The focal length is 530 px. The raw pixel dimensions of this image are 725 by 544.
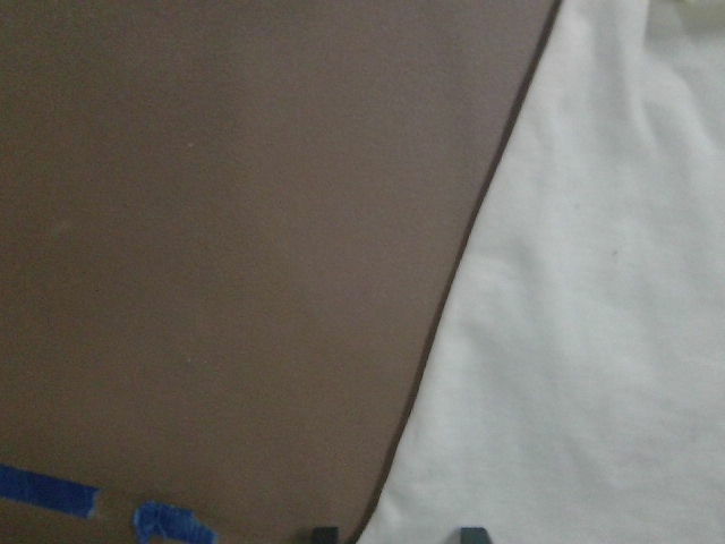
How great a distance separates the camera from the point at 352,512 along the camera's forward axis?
6.07 inches

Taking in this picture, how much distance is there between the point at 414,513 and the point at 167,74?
14.2 centimetres

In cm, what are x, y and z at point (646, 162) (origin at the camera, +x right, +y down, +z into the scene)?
(7.8, -3.1, 14.5)

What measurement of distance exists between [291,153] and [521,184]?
6.4 cm

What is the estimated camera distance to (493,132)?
5.74 inches

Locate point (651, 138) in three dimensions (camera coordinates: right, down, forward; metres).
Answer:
(0.079, -0.037, 0.144)

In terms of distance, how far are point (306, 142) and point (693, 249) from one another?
11.2cm

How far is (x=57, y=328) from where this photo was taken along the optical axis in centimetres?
15.1

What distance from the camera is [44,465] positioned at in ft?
0.505

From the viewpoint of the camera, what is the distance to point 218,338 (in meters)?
0.151

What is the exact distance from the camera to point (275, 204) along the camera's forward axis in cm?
14.8

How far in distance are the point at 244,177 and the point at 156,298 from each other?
0.140ft

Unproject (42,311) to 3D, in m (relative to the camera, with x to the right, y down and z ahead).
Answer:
(-0.092, 0.010, 0.151)

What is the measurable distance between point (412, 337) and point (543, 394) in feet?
0.132

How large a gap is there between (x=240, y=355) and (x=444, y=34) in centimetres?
10.6

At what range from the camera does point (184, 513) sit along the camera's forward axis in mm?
155

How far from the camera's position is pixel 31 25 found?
5.70 inches

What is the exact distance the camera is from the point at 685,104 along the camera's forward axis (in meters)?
0.143
